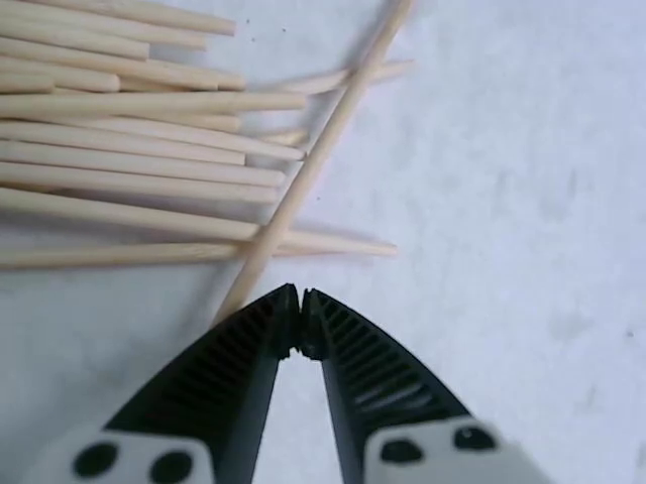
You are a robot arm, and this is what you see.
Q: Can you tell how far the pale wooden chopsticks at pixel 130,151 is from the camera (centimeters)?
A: 13.3 cm
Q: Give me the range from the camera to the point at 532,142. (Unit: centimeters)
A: 18.3 cm
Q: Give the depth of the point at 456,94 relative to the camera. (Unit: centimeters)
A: 17.4 cm
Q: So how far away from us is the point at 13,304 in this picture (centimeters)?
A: 12.6 cm
